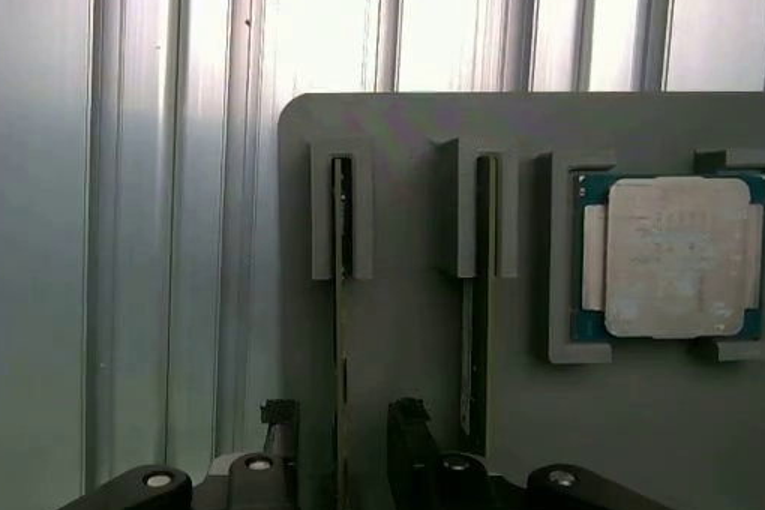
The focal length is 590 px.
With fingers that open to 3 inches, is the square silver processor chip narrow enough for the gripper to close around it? Yes
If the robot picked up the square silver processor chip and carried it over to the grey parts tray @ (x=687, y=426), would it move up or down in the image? Down
